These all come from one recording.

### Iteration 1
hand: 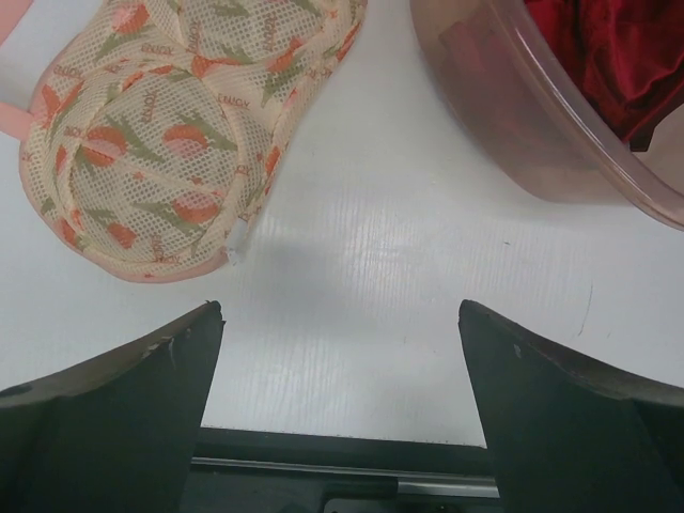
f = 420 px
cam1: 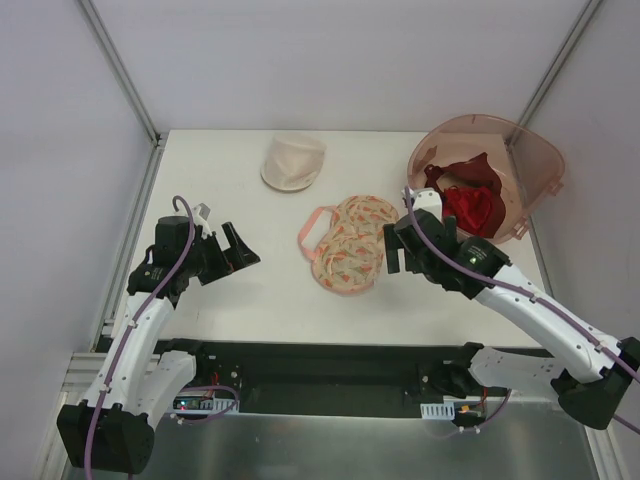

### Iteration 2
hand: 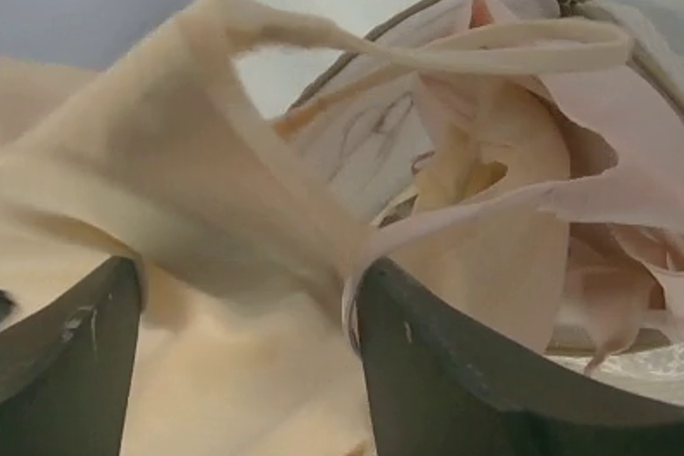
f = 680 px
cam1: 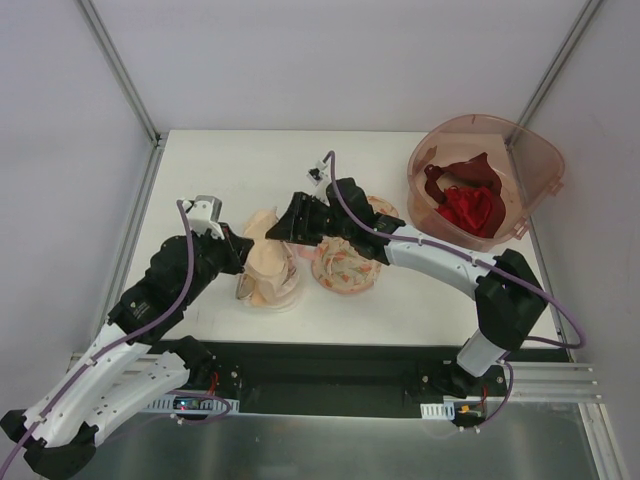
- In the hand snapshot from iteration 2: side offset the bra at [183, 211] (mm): left by 12
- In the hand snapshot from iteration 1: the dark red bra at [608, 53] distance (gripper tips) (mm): 287
